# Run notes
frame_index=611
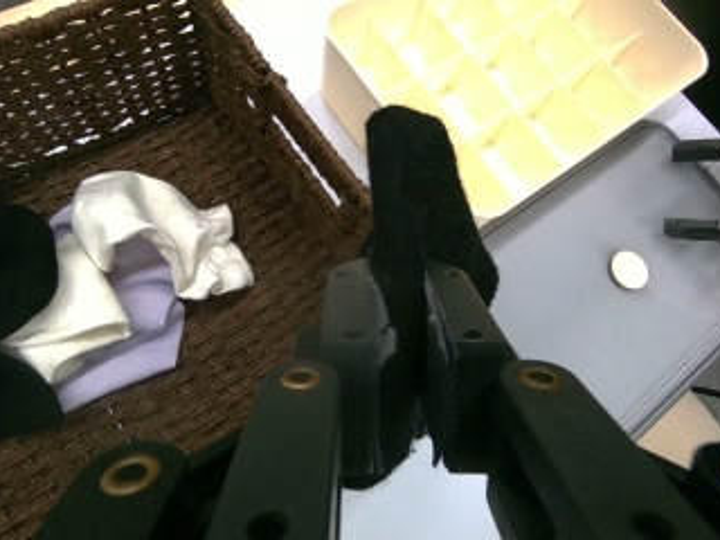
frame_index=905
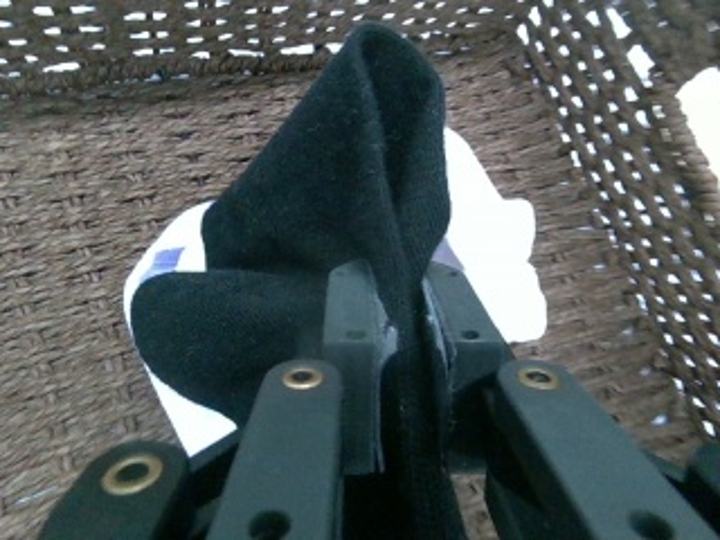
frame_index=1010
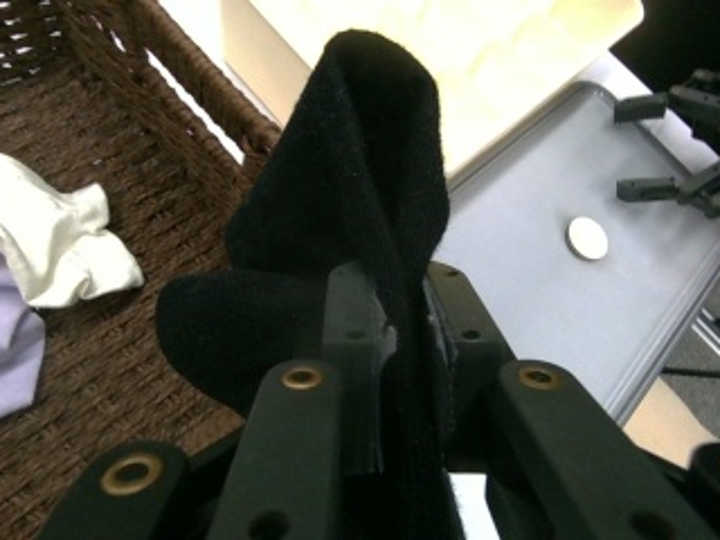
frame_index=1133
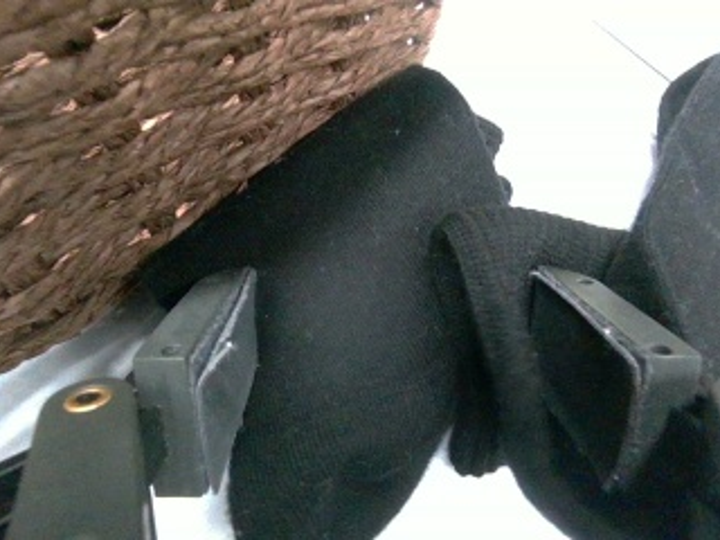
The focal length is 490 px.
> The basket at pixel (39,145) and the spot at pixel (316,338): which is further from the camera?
the spot at pixel (316,338)
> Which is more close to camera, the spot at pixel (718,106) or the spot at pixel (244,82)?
the spot at pixel (244,82)
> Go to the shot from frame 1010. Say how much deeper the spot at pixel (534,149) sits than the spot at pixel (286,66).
about 11.9 cm
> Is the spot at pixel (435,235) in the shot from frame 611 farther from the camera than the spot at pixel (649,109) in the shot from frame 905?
no
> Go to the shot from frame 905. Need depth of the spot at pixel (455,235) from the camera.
about 19.1 cm
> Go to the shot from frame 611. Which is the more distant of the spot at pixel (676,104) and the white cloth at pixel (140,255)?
the spot at pixel (676,104)
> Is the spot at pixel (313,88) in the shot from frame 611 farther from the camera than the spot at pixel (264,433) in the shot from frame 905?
yes
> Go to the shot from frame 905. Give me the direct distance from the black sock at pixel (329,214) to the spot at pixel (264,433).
about 6.9 cm
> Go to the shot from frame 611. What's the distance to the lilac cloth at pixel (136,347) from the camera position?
about 31.7 cm
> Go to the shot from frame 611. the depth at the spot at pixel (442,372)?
about 8.3 cm
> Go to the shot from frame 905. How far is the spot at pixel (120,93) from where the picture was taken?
about 21.4 cm
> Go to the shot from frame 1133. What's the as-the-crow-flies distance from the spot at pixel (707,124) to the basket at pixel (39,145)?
about 15.3 cm
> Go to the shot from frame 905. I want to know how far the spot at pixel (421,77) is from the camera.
about 10.9 cm
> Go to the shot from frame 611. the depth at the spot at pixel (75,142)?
about 35.5 cm
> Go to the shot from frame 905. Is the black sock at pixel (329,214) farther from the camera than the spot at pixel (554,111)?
no
